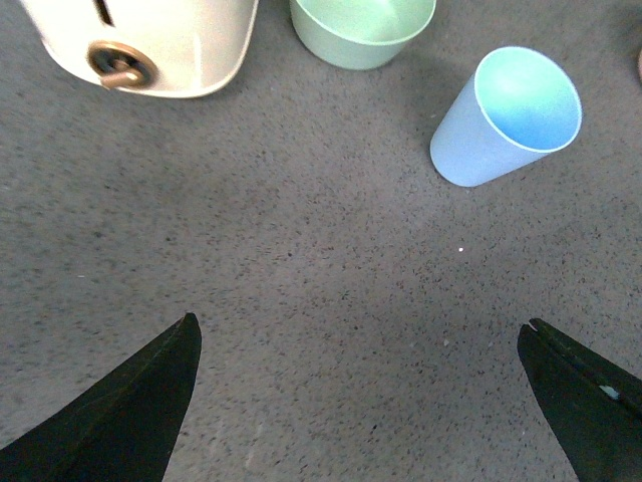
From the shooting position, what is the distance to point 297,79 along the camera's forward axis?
1.039ft

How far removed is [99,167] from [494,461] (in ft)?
1.078

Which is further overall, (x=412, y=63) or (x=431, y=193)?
(x=412, y=63)

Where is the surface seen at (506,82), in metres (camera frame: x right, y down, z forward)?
(0.135, -0.119, 0.288)

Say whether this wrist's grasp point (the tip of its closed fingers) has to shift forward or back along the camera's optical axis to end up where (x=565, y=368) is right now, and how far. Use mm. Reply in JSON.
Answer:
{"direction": "back", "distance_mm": 18}

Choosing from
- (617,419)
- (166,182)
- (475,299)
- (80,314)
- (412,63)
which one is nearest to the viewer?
(617,419)

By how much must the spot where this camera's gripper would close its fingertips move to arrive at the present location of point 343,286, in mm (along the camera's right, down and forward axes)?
(7, 6, 177)

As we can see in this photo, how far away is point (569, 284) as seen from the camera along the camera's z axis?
0.318 metres

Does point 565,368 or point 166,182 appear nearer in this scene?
point 565,368

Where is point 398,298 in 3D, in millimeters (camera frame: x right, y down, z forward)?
(56, 37, 285)

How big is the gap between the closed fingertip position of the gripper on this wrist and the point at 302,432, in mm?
173

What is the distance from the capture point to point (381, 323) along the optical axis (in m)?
0.277

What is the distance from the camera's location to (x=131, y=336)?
241 millimetres

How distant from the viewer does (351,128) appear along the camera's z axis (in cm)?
31.6

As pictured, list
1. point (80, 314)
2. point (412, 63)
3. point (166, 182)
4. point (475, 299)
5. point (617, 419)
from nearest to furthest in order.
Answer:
1. point (617, 419)
2. point (80, 314)
3. point (166, 182)
4. point (475, 299)
5. point (412, 63)

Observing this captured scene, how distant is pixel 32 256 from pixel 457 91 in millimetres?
346

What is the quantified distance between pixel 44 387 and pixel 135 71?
0.620 ft

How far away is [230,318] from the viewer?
25.6 centimetres

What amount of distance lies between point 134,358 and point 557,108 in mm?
301

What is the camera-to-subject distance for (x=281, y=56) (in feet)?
1.047

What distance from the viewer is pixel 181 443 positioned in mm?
230

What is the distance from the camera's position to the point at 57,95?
27.1 centimetres

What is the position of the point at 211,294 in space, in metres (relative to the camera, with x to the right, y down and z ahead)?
(-0.070, 0.031, 0.258)

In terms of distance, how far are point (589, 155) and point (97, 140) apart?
407 millimetres

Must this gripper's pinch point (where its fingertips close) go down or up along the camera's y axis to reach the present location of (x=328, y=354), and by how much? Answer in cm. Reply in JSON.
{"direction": "down", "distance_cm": 5.0}

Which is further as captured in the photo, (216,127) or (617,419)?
(216,127)
